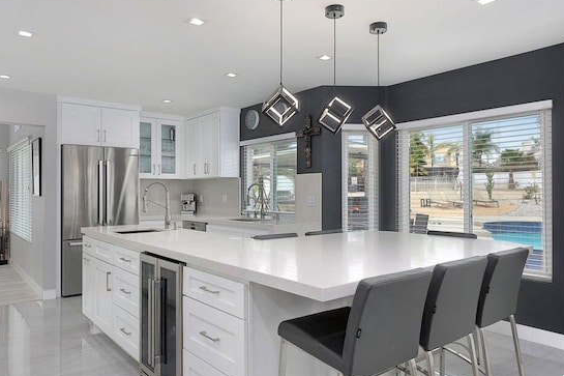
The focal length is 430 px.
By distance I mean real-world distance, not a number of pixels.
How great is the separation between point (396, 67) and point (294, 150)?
5.51 feet

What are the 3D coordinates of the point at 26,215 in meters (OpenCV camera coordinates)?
(-3.78, 0.41, 6.32)

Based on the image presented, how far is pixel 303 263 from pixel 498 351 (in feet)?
7.76

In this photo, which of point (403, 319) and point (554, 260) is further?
point (554, 260)

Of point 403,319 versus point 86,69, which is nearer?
point 403,319

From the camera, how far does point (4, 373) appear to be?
9.84 feet

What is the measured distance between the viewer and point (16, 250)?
7093mm

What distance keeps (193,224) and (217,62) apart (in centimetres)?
259

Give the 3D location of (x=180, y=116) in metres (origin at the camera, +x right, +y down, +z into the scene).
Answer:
(-1.59, -1.12, 6.73)

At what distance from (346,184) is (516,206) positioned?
1727mm

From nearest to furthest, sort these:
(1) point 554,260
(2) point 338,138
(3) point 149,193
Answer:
(1) point 554,260
(2) point 338,138
(3) point 149,193

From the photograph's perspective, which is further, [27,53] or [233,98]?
[233,98]

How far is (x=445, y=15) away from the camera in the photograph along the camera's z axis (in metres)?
2.96

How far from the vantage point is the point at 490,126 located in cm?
410

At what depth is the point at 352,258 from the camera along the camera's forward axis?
2.17m

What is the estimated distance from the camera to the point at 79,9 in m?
2.83

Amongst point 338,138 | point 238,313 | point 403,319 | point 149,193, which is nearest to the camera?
point 403,319

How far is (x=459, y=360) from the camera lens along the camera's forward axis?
10.6ft

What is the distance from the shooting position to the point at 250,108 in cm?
600

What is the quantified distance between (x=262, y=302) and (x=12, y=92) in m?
4.61

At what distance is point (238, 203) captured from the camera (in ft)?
20.4

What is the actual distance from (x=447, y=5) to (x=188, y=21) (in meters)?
1.75

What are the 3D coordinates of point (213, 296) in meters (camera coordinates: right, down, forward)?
(-0.33, 0.53, 2.10)
